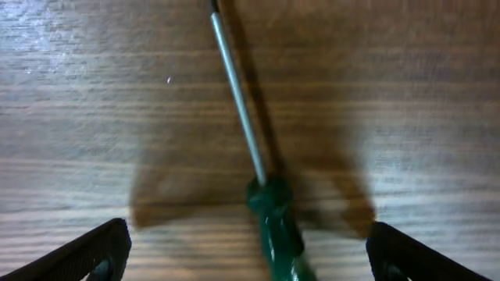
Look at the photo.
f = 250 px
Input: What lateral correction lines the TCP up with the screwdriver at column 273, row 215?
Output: Should be 0.9 cm to the right.
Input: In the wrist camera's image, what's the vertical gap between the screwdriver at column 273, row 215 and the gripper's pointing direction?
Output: I'd say 1.3 cm up.
